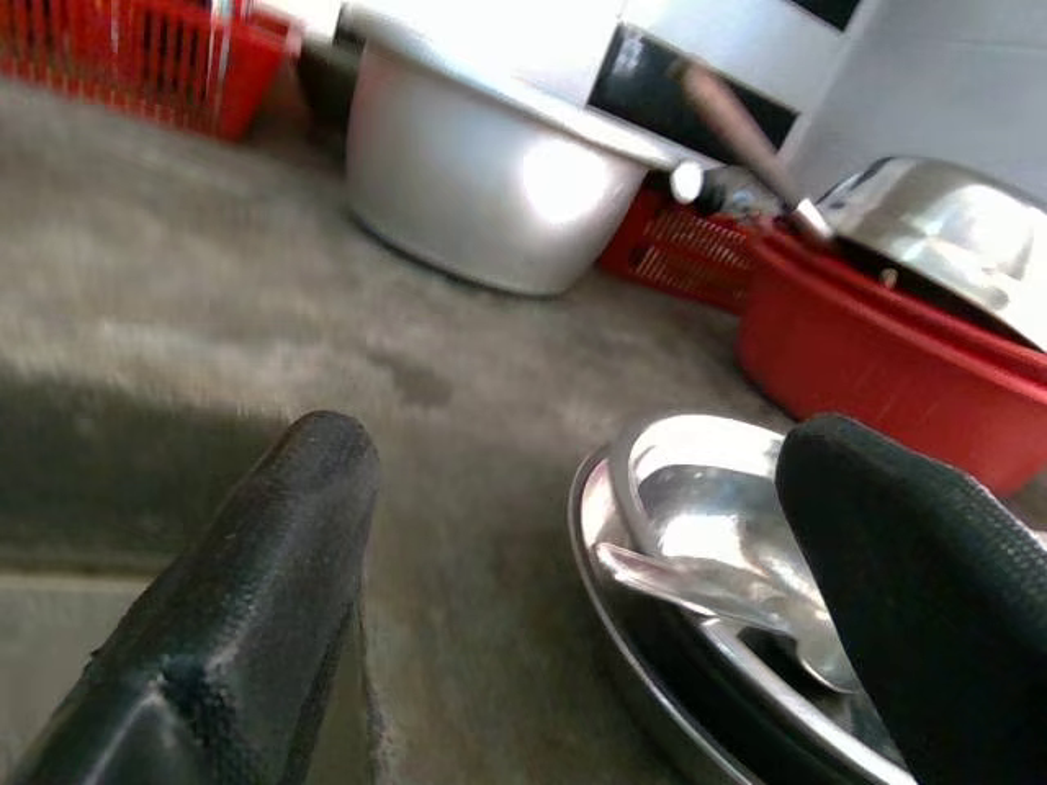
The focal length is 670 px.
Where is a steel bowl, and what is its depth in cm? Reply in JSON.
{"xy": [503, 183], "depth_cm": 39.2}
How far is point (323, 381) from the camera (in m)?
0.267
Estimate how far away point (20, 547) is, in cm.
23.8
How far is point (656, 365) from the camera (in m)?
0.443
